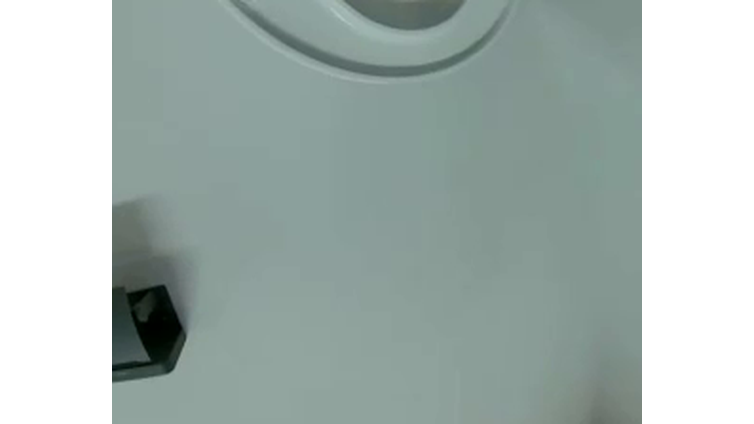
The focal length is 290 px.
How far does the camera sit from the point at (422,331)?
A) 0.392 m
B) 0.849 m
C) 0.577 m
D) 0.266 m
C) 0.577 m
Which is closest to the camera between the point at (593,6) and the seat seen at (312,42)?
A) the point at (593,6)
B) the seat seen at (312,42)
B) the seat seen at (312,42)
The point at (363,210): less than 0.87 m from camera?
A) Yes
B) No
A) Yes
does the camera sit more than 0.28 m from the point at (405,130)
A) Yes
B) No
A) Yes
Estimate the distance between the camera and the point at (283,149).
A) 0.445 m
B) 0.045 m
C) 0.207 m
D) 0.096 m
A) 0.445 m
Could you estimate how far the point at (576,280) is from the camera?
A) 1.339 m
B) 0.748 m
B) 0.748 m
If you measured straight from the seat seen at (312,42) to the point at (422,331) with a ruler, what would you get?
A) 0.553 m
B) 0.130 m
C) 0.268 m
A) 0.553 m
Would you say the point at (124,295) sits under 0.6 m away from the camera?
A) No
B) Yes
B) Yes
